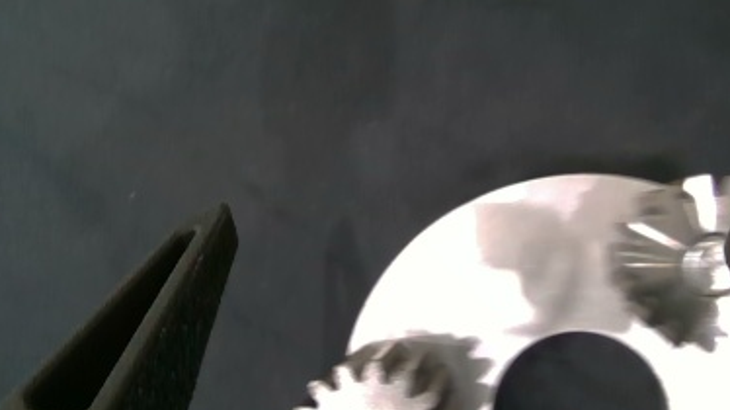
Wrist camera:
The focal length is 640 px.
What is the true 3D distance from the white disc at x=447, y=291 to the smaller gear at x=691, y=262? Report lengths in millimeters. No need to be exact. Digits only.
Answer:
67
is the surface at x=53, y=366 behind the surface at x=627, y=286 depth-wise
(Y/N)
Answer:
N
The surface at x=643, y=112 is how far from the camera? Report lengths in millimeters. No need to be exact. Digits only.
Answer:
174
